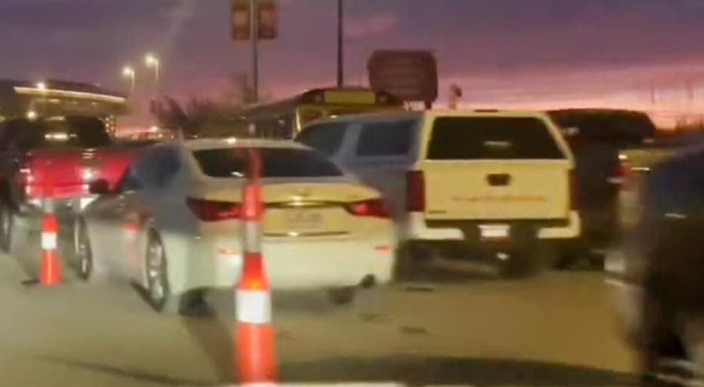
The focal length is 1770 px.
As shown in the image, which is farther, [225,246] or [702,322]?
[225,246]

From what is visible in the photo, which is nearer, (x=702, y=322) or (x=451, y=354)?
(x=702, y=322)

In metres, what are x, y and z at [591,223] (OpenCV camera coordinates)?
(2.60, 0.33, 19.30)

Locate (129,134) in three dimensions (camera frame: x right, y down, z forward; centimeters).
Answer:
(-663, -176, 5275)

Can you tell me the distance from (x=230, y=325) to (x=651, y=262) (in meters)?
5.98

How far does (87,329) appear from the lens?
13.9m

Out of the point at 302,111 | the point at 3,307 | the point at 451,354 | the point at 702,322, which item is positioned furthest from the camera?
the point at 302,111

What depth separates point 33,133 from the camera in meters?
25.2

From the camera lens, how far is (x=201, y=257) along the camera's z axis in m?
14.1

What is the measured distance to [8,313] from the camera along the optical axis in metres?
15.0

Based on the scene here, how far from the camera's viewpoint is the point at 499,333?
13.6 meters

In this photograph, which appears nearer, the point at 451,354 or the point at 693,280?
the point at 693,280

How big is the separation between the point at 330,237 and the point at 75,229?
5.00m

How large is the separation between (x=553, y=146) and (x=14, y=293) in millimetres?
5642

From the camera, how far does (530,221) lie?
17.8 meters

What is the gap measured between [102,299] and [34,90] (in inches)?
1281

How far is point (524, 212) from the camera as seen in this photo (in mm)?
17790

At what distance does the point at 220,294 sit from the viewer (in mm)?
16094

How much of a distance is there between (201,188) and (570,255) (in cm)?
647

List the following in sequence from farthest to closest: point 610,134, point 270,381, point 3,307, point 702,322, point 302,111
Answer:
point 302,111 → point 610,134 → point 3,307 → point 270,381 → point 702,322

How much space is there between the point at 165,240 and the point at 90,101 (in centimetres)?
3527

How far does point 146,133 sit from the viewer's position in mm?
52605

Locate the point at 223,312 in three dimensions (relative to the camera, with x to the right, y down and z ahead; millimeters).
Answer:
(-1097, 1019, 15167)
